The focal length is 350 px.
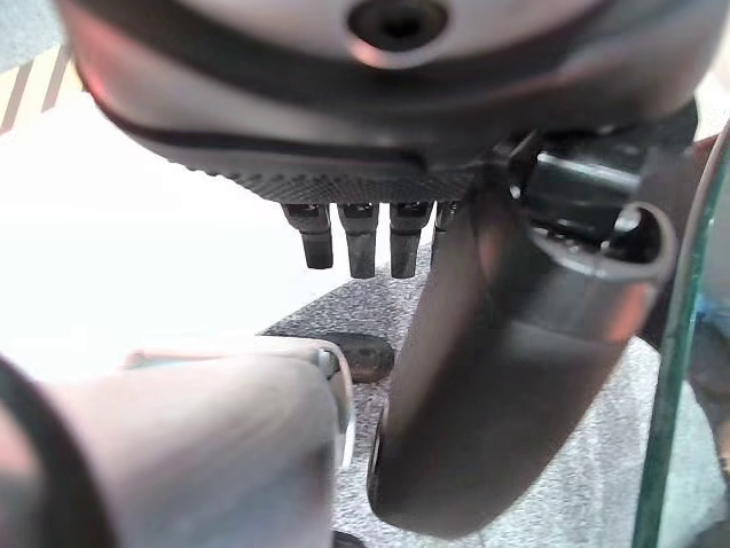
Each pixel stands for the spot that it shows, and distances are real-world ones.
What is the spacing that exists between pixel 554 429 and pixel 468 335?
2.8 centimetres

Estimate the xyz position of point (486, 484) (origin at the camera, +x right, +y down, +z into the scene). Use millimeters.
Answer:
(30, 52, 83)

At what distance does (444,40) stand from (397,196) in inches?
1.50

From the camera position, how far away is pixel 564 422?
2.72 inches

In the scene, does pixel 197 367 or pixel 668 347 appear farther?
pixel 668 347

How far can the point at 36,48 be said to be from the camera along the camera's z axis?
0.54 m

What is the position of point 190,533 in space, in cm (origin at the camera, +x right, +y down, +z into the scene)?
(-4.6, 6.8, 9.1)

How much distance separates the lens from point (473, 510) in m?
0.09

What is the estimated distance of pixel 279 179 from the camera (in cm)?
7.8

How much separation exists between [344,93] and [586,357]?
60mm

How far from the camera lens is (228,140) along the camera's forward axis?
0.208 ft

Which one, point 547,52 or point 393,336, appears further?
point 393,336

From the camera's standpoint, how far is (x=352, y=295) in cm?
53.3

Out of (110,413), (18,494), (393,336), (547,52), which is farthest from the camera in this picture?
(393,336)

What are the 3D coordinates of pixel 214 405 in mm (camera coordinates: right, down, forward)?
(-49, 43, 116)

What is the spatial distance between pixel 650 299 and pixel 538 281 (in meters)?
0.02

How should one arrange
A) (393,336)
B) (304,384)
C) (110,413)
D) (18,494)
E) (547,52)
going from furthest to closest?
(393,336), (304,384), (110,413), (18,494), (547,52)

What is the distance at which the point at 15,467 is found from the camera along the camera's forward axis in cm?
7.7

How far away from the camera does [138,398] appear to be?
10.8 centimetres

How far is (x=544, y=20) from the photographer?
0.04 metres

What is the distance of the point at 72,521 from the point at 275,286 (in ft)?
1.51

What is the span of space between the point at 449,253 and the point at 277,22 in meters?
0.05

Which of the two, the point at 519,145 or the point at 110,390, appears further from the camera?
the point at 110,390
